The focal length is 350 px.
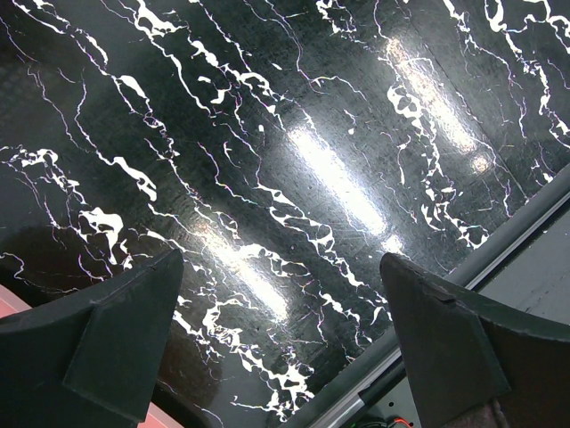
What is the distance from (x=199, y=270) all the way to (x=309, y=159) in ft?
0.515

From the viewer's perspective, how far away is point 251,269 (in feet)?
1.169

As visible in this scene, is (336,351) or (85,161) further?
(336,351)

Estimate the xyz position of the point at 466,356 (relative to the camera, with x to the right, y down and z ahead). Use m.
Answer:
(0.044, 0.034, 0.083)

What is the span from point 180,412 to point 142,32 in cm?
38.1

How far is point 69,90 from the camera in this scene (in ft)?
1.003

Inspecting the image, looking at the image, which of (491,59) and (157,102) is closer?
(157,102)

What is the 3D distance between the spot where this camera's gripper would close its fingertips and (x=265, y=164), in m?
0.206

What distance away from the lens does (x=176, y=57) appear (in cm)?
31.4

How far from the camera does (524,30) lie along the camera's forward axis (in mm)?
357

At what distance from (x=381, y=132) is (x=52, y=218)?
0.328 metres

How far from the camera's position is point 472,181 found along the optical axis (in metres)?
0.376

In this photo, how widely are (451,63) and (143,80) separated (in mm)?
303

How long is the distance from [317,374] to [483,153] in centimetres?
30.3

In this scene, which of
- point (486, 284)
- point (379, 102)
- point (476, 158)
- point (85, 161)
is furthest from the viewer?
point (486, 284)

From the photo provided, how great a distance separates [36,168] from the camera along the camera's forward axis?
0.312 meters

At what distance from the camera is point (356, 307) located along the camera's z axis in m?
0.381

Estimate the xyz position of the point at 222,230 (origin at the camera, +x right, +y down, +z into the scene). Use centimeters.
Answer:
(-6.4, 1.3, 34.6)

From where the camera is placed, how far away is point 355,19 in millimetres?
331

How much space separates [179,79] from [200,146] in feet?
0.206

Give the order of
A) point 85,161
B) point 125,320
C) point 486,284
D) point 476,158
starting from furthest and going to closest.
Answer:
1. point 486,284
2. point 476,158
3. point 85,161
4. point 125,320

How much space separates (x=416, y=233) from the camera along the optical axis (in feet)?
1.236

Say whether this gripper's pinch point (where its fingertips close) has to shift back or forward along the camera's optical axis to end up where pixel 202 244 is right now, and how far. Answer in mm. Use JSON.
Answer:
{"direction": "forward", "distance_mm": 196}

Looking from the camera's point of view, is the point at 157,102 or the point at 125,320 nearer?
the point at 125,320

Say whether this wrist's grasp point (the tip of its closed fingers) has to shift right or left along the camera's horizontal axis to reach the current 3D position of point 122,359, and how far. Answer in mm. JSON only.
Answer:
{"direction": "left", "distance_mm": 43}

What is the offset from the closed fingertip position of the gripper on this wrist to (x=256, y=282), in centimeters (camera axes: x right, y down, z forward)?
(-2.8, 4.8, 21.0)

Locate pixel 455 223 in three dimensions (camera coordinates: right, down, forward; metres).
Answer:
(0.187, 0.007, 0.381)
